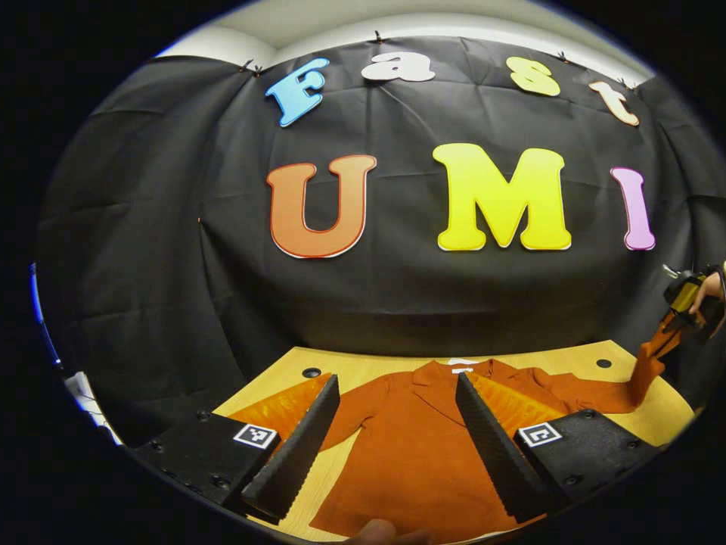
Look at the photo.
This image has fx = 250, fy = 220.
How far is the light wooden counter at (373, 364) away from the orange garment at (418, 446)?
=> Just about 33.4 centimetres.
Need the camera-distance difference: the light wooden counter at (373, 364) minus the spot at (536, 186).
=> That's about 20.5 centimetres.
From this vantage point, how far off is the spot at (535, 155)?
=> 41.1 centimetres or so.
Give me the direct distance from the spot at (536, 186) to the spot at (448, 244).
=> Roughly 27.6 centimetres.
Which would the camera see as farther away: the spot at (433, 303) or the orange garment at (418, 446)?
=> the spot at (433, 303)
How far apart, point to point, are the spot at (440, 270) and the spot at (433, 303)?
=> Estimated: 9.2 centimetres.
